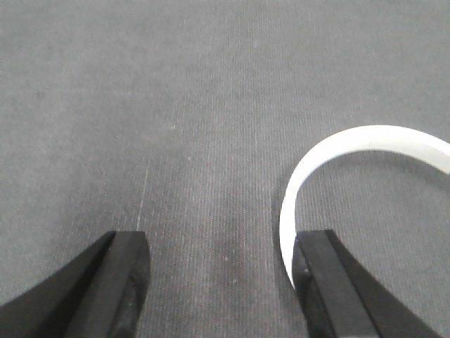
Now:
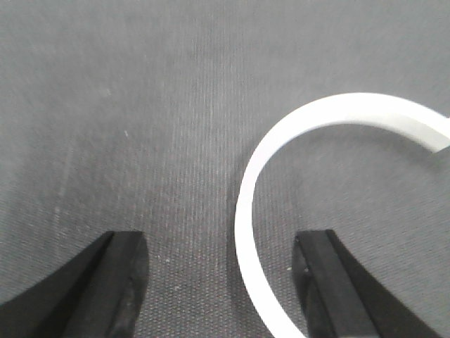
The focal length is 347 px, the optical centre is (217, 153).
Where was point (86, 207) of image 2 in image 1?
[160, 216]
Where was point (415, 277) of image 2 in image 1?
[432, 276]
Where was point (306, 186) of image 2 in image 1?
[337, 201]
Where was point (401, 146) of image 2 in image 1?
[416, 169]
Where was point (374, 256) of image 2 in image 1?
[396, 259]
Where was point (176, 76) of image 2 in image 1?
[226, 113]
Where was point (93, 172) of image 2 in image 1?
[164, 188]
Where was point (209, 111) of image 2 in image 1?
[255, 141]
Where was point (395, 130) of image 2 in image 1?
[411, 156]
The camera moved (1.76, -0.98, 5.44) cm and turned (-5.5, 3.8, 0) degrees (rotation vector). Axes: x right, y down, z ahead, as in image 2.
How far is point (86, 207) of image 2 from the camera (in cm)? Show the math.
Same point in image 1: (160, 216)
Lens distortion: small
Corrected for the turn = (160, 216) rotated by (5.5, -3.8, 0) degrees = (137, 183)
Disparity in x = 137 - 86 = 51 px
Pixels from centre = 137 - 217 = -80 px
Depth = (focal length * move right - pixels from centre * move ahead) / disparity = (347 * 1.76 - (-80) * 5.44) / 51 = (610.72 - (-435.2)) / 51 = 1045.92 / 51 = 20.5 cm
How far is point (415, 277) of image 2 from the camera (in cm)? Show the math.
Same point in image 1: (432, 276)
Lens distortion: small
Corrected for the turn = (432, 276) rotated by (5.5, -3.8, 0) degrees = (396, 236)
Disparity in y = 236 - 277 = -41 px
Pixels from centre = 236 - 153 = 83 px
Depth = (focal length * move down - pixels from centre * move ahead) / disparity = (347 * (-0.98) - 83 * 5.44) / (-41) = (-340.06 - 451.52) / (-41) = -791.58 / (-41) = 19.3 cm
